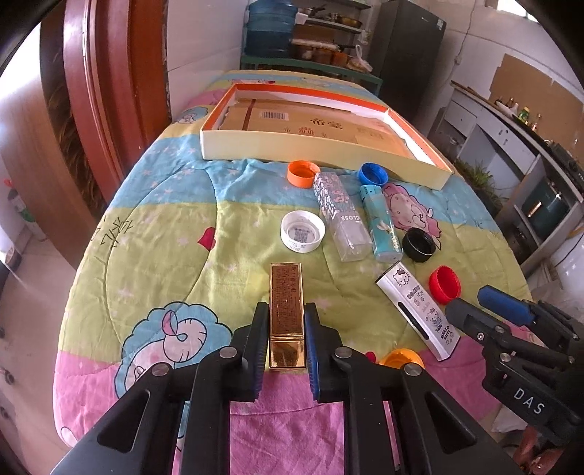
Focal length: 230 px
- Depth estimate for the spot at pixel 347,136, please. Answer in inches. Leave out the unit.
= 10.8
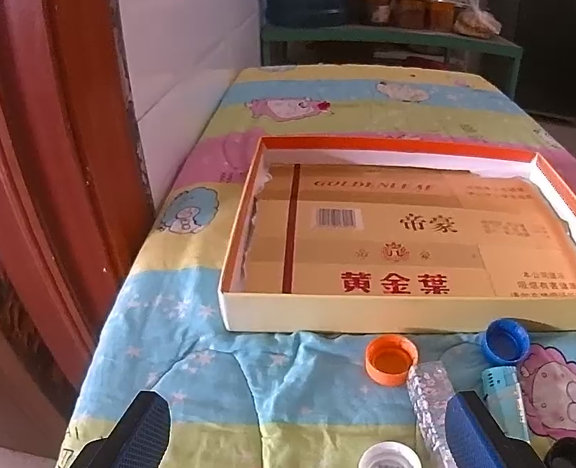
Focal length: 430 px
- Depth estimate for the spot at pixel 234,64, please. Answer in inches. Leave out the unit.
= 32.0
